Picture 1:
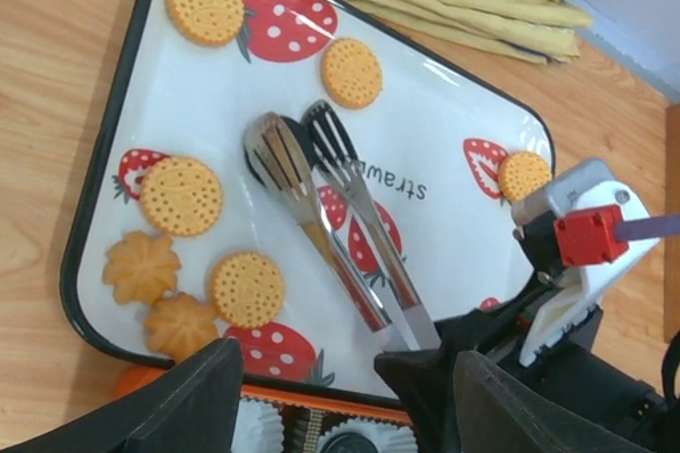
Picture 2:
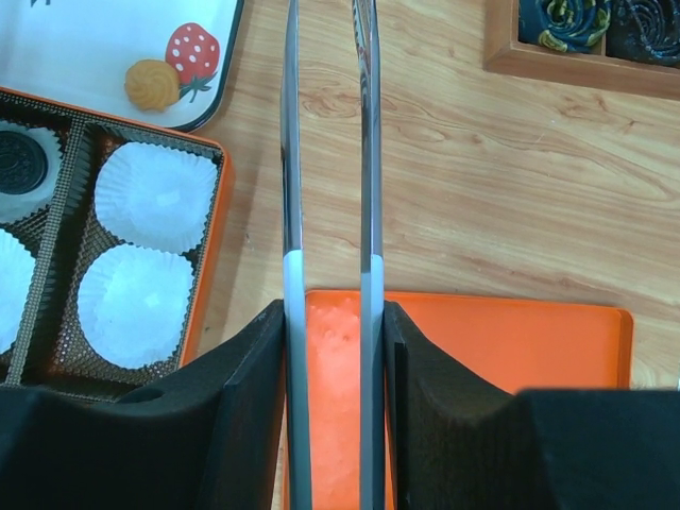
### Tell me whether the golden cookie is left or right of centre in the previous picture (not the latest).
left

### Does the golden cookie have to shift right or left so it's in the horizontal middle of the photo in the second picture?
right

